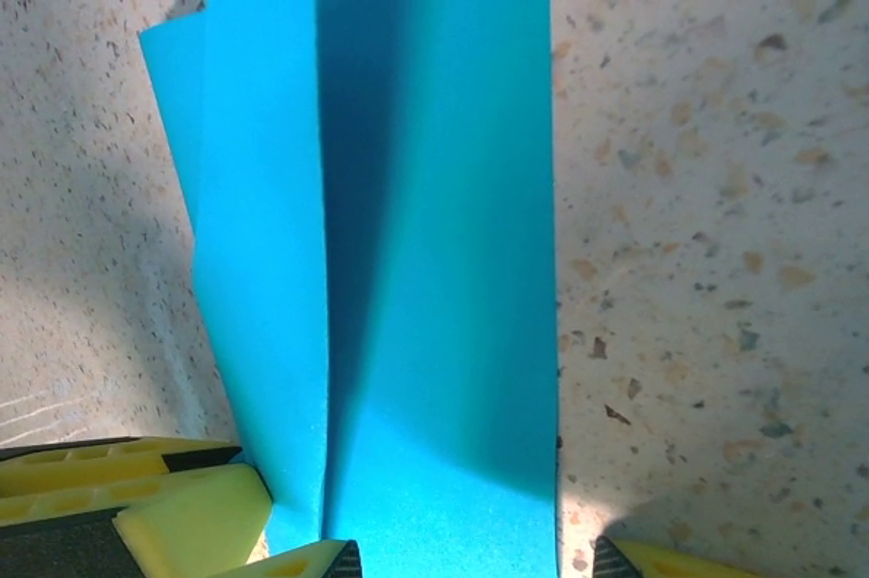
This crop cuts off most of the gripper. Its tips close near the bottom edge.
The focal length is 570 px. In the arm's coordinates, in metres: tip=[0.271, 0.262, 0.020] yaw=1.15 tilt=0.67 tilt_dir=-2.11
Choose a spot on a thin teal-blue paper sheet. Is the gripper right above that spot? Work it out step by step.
Thin teal-blue paper sheet: at (384, 124)
Spot straight below the gripper: (521, 528)
Gap right in the image ~ -0.024 m
Gap up in the image ~ 0.067 m
Image right, in the arm's axes = (cos(yaw), sin(yaw)) = (cos(1.15), sin(1.15)) = (0.408, 0.913)
Image up, in the arm's axes = (-sin(yaw), cos(yaw)) = (-0.913, 0.408)
Move = gap right * image right + gap up * image up = -0.024 * (0.408, 0.913) + 0.067 * (-0.913, 0.408) = (-0.071, 0.005) m
Goal = tip + move = (0.271, 0.262) + (-0.071, 0.005) = (0.200, 0.267) m
Distance to move = sqrt((-0.071)**2 + 0.005**2) = 0.071 m
Lined up (within 0.02 m)? 0.071 >= 0.02, so no
